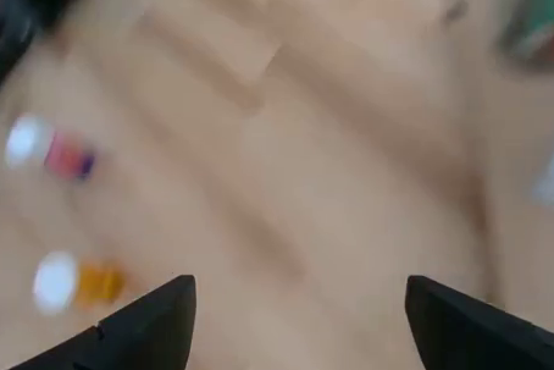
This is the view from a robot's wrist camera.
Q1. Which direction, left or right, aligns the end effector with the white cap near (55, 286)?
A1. left

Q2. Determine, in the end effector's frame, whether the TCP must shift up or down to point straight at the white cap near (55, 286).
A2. down

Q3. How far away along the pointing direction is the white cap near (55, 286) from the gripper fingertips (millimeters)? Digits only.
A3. 199

